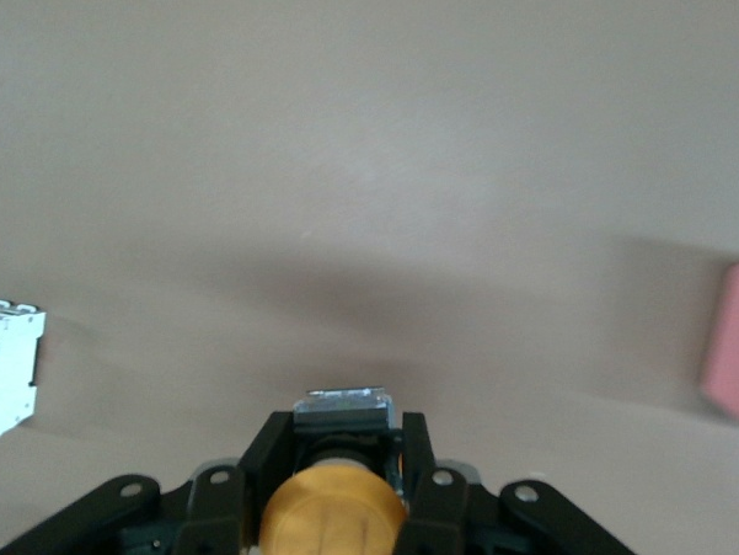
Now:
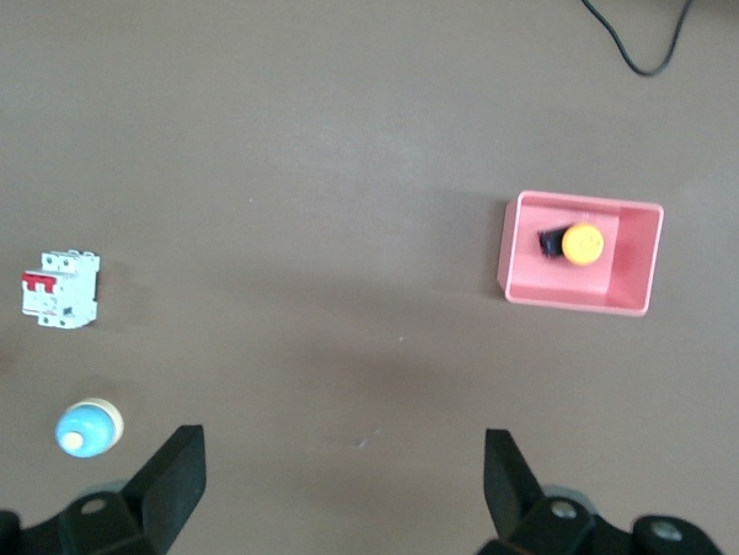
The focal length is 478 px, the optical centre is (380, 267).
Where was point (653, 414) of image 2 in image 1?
out of view
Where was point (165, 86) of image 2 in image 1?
[173, 32]
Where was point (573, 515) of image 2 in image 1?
on the gripper
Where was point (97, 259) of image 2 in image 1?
[41, 316]
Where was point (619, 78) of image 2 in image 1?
out of view
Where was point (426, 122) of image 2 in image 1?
[611, 119]
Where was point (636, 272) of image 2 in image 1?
out of view
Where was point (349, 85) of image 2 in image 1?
[488, 49]
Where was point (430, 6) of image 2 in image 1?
out of view
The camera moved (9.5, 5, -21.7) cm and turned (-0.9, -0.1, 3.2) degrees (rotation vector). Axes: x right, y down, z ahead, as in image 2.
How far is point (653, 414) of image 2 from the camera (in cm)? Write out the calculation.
Same point in image 1: out of view, so can't triangulate
Depth by eye: about 55.8 cm
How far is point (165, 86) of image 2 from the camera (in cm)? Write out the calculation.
Same point in image 1: (173, 32)
Lens distortion: small
Without the rotation = (173, 32) rotated by (0.9, 0.1, -3.2) degrees = (159, 35)
Disparity in y = 35 - 86 = -51 px
Pixels from centre = 35 - 267 = -232 px
Depth = (focal length * move down - pixels from centre * move ahead) / disparity = (478 * 5 - (-232) * (-21.7)) / (-51) = (2390 - 5034.4) / (-51) = -2644.4 / (-51) = 51.9 cm
